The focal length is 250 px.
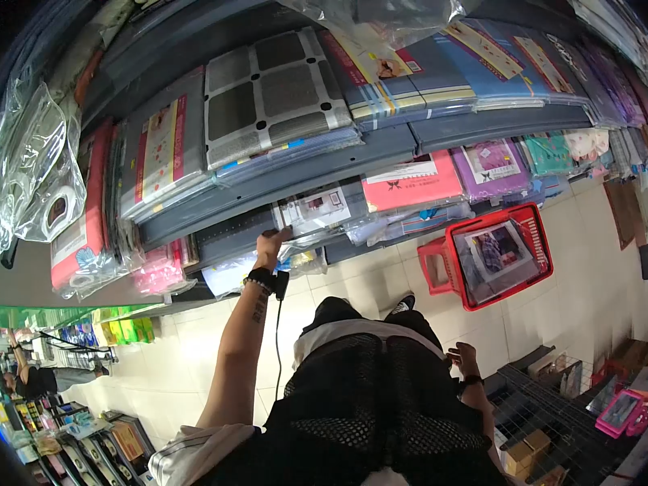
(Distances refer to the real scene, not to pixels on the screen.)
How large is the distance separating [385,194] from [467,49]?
0.436 meters

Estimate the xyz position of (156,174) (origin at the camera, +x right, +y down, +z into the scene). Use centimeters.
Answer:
(-30.8, -12.4, 36.9)

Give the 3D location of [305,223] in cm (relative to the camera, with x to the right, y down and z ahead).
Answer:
(-5.2, -5.5, 70.5)

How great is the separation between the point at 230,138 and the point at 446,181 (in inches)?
21.88

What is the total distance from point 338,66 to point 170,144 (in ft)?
1.103

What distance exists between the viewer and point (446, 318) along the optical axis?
1.409m

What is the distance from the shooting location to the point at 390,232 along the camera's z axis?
1308 millimetres

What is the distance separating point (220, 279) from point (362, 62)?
41.19 inches

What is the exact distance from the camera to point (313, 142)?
37.2cm

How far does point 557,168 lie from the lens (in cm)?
57.4

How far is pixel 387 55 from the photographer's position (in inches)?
14.29

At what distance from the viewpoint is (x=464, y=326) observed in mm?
1389

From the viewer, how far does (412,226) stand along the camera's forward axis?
4.328ft

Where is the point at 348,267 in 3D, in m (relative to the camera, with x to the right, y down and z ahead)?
(0.147, 0.149, 1.492)

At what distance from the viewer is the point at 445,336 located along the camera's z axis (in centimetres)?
141.3

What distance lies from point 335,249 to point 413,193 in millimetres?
879

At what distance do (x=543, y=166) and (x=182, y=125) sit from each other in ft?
3.472

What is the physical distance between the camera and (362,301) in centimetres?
146.9
